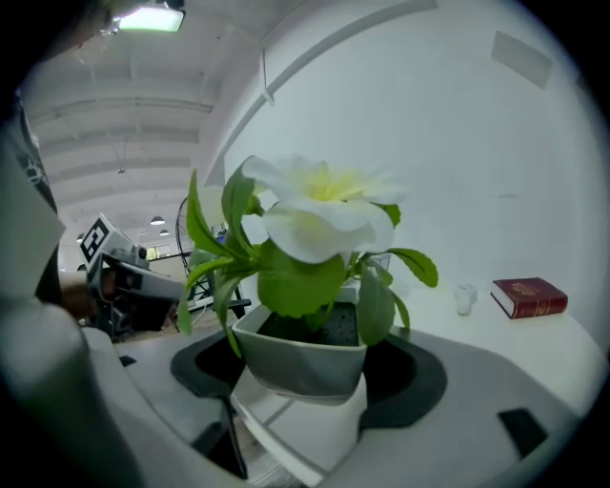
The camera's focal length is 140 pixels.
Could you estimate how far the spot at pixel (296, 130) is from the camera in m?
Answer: 0.70
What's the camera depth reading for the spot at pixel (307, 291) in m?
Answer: 0.07
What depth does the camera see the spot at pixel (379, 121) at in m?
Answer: 0.42
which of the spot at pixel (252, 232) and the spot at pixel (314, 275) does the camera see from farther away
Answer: spot at pixel (252, 232)
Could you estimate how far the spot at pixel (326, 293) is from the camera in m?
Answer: 0.07
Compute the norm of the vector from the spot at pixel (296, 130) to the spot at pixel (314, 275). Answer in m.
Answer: 0.94
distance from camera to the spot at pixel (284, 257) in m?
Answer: 0.07
